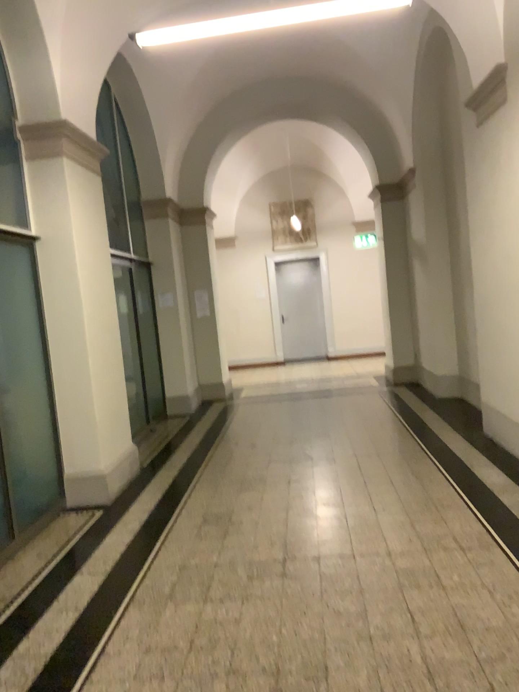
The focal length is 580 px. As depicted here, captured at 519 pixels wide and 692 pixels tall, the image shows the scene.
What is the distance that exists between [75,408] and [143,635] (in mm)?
2346

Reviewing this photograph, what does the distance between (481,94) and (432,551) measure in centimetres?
367

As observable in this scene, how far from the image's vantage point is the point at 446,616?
2.62 meters

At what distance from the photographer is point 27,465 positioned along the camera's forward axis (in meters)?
4.21

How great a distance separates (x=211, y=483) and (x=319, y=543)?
160 centimetres

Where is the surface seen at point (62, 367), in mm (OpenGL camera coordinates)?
(-1561, -233, -4613)

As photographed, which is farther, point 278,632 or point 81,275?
point 81,275

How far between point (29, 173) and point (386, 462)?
3.66 metres

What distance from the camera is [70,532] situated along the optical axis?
13.3 feet

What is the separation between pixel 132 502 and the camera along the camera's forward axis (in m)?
4.57

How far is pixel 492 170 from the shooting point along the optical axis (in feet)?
15.2

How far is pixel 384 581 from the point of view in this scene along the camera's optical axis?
2.98 m

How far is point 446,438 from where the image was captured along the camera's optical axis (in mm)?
4961

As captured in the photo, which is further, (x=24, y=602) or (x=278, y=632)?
(x=24, y=602)

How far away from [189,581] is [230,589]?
0.89ft

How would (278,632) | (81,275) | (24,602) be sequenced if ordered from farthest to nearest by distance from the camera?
(81,275) > (24,602) > (278,632)

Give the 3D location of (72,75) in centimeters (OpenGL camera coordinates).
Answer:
(-146, 207, -456)

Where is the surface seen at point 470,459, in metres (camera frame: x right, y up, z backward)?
(1.63, -0.93, -4.45)

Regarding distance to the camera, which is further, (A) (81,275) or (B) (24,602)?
(A) (81,275)

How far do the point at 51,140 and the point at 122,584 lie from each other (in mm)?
3258

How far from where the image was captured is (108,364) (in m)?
4.93

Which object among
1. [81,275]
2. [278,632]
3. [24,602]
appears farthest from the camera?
[81,275]

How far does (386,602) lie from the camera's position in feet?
9.10
